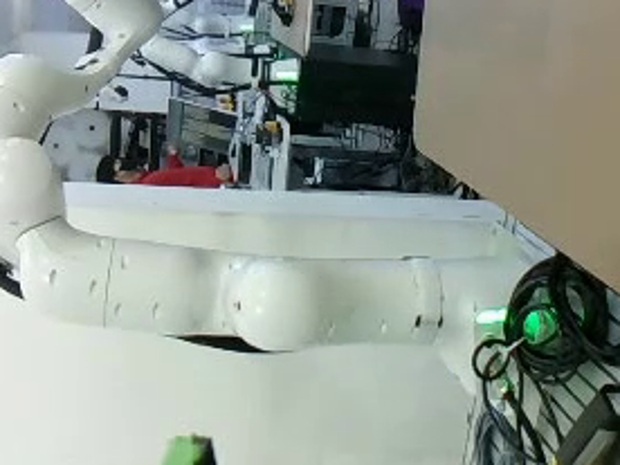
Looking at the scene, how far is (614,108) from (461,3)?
38.7cm

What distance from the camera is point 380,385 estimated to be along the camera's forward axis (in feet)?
6.82

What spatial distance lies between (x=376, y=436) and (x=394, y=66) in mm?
1711

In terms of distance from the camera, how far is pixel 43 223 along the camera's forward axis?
0.98 meters

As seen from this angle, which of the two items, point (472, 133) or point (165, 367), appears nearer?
point (472, 133)

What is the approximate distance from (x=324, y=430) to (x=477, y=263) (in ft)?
3.84

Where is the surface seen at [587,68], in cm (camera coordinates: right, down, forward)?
(24.2, -14.3, 67.3)

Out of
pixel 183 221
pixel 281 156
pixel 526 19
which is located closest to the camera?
pixel 526 19

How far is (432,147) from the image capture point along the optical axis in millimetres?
1068

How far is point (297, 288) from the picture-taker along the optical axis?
918 mm

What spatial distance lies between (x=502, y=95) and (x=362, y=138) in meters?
2.96

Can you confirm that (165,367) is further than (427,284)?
Yes

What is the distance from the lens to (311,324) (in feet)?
3.04

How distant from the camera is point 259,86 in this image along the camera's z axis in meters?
3.03

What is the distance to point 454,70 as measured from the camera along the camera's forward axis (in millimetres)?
987

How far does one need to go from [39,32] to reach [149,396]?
4.37m

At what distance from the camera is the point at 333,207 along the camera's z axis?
209.6 cm

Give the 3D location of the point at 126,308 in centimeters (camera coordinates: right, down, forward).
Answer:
(-21.6, 9.1, 94.3)

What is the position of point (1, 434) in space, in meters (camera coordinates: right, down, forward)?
(-0.772, 0.508, 1.893)

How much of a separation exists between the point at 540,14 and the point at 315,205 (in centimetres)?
137.8

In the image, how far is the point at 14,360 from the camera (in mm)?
1860

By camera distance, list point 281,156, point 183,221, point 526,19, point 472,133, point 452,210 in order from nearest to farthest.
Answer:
point 526,19 → point 472,133 → point 183,221 → point 452,210 → point 281,156

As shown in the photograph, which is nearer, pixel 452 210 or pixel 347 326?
pixel 347 326
